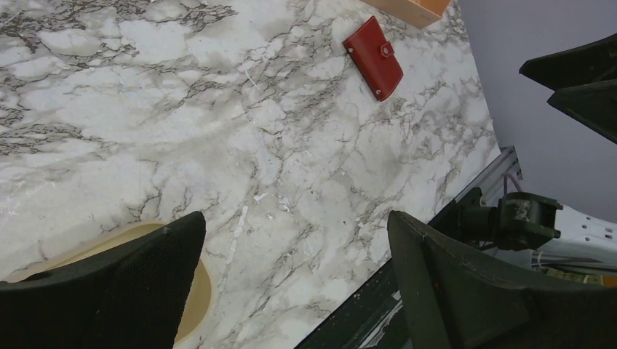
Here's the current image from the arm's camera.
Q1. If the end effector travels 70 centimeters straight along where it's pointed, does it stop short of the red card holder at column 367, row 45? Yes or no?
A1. No

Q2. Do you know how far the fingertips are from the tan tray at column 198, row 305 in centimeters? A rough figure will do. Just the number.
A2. 18

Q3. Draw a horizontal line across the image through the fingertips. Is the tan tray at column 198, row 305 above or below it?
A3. Below

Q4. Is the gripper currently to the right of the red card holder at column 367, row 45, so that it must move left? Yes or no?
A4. No

